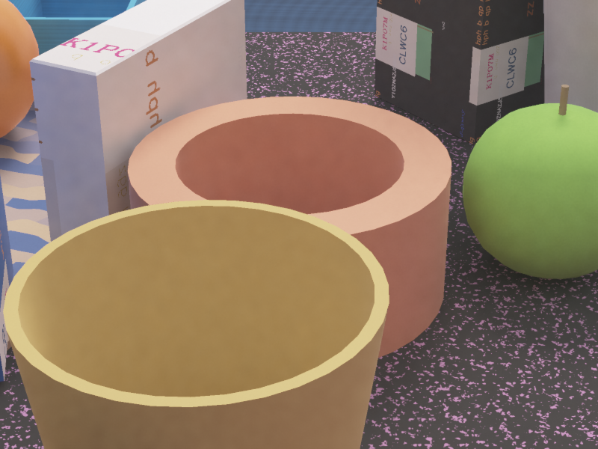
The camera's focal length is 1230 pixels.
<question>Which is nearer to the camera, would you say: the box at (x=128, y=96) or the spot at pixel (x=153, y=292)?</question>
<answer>The spot at pixel (x=153, y=292).</answer>
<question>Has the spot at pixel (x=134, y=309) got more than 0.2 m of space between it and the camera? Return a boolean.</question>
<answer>True</answer>
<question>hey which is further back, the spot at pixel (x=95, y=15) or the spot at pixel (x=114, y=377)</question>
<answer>The spot at pixel (x=95, y=15).</answer>
